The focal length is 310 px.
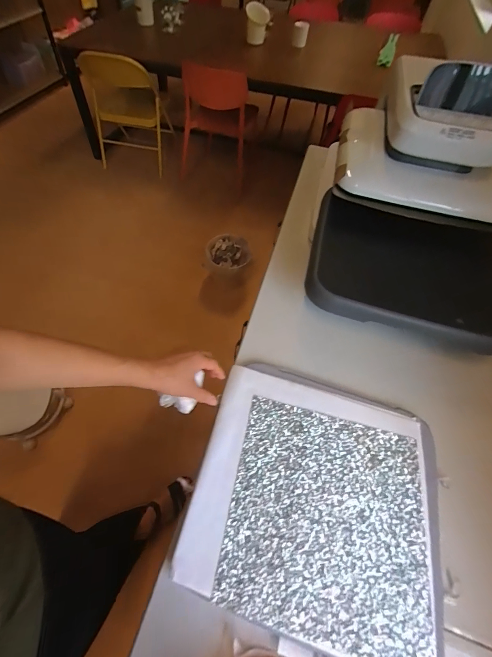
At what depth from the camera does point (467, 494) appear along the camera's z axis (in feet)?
2.042

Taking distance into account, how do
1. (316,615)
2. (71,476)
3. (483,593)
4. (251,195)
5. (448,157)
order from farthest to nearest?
(251,195) > (71,476) > (448,157) > (483,593) > (316,615)

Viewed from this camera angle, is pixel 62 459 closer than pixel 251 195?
Yes

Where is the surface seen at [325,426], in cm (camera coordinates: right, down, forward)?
(13.8, 17.0, 61.2)

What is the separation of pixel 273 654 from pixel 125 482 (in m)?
0.976

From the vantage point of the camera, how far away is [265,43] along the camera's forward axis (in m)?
1.747

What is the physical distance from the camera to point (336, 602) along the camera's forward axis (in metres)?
0.503

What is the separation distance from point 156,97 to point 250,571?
2.170 metres

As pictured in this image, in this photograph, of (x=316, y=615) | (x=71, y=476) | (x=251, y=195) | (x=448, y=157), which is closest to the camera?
(x=316, y=615)

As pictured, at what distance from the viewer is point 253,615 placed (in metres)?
0.486

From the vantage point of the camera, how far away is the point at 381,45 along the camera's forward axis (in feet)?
5.809

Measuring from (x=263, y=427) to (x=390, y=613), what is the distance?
0.939ft

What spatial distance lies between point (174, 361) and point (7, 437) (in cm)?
105.8

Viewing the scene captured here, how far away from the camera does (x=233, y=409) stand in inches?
23.81

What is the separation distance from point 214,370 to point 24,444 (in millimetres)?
1073

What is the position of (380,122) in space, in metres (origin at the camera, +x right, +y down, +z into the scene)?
(0.348, -0.545, 0.793)

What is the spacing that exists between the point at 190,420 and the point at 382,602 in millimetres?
1002

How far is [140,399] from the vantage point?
1.412 meters

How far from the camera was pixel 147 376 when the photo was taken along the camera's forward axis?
1.540 feet

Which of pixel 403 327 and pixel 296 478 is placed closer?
pixel 296 478

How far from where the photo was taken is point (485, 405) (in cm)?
67.3

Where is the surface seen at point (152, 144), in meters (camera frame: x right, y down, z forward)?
(-0.656, -1.278, 1.985)

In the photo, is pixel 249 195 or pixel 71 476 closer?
pixel 71 476
